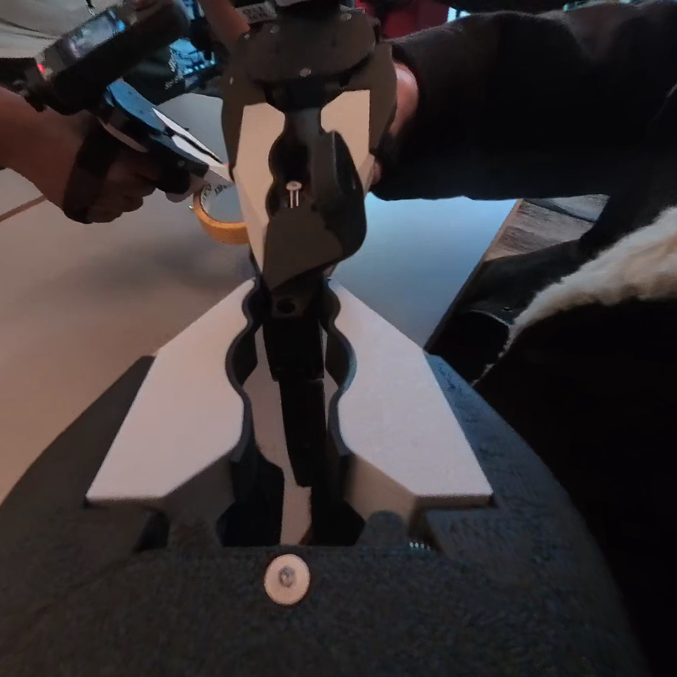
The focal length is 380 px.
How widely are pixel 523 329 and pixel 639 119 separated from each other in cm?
18.7

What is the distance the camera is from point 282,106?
0.20 m

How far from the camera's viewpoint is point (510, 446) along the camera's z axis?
0.08m

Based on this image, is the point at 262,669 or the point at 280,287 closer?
the point at 262,669

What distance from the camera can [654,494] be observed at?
6.66 inches

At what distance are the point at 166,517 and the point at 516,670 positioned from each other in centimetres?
5.1

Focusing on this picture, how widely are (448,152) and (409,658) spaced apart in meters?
0.31

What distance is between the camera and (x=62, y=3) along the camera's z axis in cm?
51.4

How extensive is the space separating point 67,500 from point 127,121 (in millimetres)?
311

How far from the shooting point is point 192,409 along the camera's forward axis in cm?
7.7

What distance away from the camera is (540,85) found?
0.874 feet

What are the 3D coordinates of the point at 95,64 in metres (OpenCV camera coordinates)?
(-0.169, -0.191, 0.233)

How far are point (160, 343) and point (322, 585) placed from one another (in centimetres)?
33.4

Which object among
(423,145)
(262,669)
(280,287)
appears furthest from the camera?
(423,145)

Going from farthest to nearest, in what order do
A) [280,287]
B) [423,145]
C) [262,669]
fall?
[423,145], [280,287], [262,669]

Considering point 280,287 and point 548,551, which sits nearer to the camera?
point 548,551

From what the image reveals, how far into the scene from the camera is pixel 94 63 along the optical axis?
0.23 m

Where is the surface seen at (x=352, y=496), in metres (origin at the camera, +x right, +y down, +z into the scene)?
(0.002, 0.031, 0.079)

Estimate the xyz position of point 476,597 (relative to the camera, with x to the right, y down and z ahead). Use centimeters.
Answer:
(1.7, 3.3, 5.3)

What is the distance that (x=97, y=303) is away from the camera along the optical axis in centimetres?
37.4

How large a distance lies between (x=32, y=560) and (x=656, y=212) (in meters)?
0.31

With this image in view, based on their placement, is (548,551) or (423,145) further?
(423,145)

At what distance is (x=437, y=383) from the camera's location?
3.56 inches
